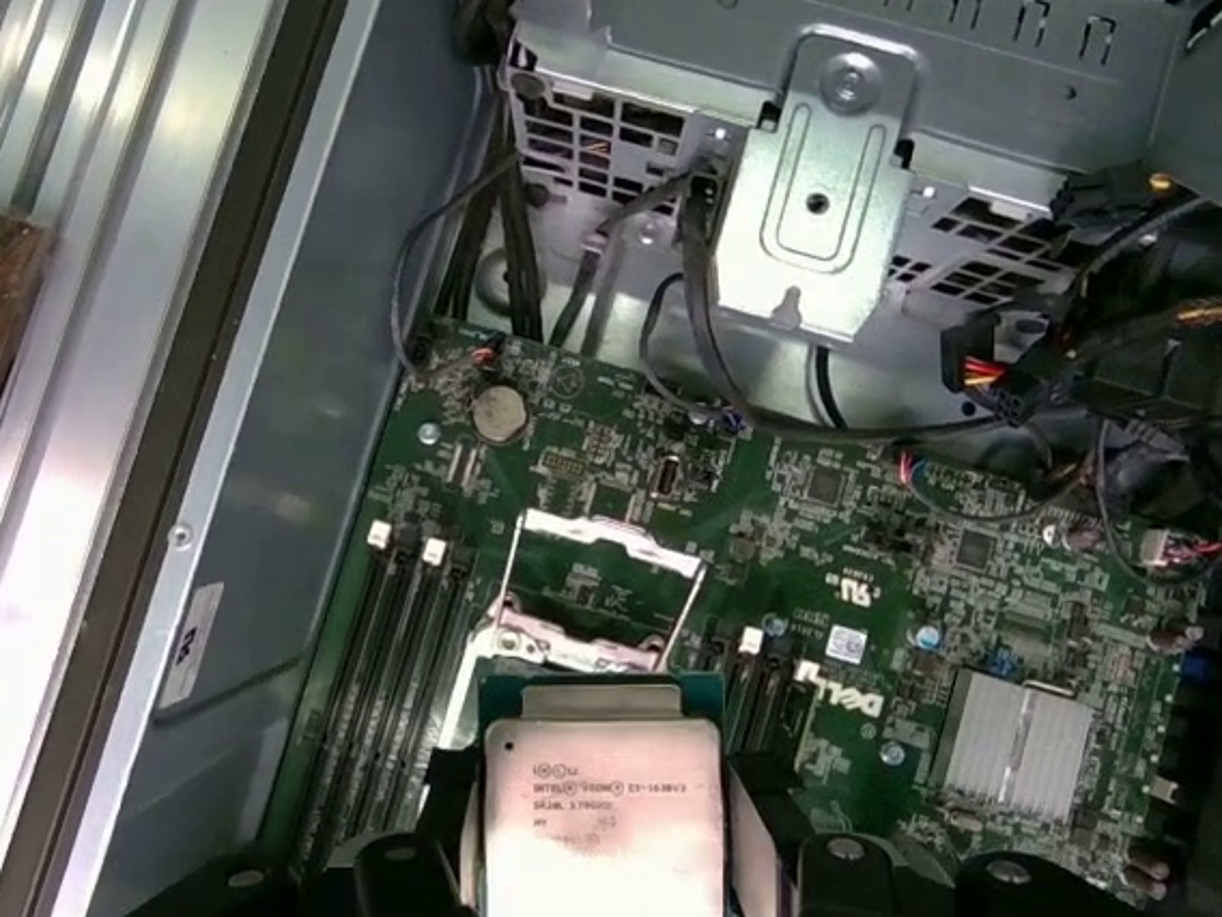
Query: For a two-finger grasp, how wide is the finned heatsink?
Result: Approximately 0.048 meters.
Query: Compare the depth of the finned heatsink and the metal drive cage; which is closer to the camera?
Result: Should be the metal drive cage.
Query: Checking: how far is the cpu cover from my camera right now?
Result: Close to 0.313 meters.
